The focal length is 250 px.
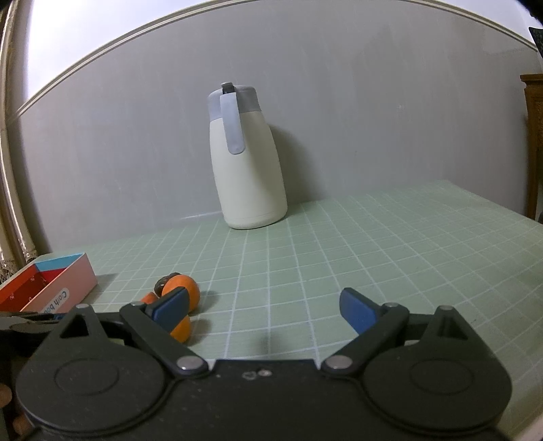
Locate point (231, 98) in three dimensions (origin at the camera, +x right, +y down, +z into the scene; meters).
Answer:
(-0.056, -0.215, 0.368)

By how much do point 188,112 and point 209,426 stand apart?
609 millimetres

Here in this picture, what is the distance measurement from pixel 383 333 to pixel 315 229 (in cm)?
34.8

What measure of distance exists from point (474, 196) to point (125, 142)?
84.3 cm

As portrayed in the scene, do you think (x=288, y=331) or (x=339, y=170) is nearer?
(x=288, y=331)

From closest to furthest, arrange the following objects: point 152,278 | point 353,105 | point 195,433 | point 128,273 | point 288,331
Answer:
point 195,433 → point 288,331 → point 152,278 → point 128,273 → point 353,105

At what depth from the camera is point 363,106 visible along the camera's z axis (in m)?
0.51

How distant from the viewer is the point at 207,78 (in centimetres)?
50.1

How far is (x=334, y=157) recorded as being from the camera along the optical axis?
0.55 m

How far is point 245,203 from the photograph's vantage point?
45.4 centimetres

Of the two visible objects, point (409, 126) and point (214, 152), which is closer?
point (214, 152)

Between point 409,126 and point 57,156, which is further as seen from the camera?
point 57,156

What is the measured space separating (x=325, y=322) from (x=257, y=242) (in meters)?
0.22

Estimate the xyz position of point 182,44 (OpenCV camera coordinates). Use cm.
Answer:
(-20.5, -45.4, 46.9)

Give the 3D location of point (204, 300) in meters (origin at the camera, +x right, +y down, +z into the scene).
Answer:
(-0.071, 0.080, 0.278)

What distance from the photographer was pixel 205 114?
53.1 centimetres

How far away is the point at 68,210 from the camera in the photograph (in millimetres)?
619

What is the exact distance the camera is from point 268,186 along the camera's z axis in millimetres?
455

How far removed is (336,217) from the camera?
448 millimetres

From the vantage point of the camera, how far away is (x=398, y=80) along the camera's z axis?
47.9 cm

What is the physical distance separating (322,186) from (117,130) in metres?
0.55

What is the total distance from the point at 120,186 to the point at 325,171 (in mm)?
528

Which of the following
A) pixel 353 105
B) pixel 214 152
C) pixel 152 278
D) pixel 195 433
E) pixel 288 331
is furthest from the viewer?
pixel 353 105
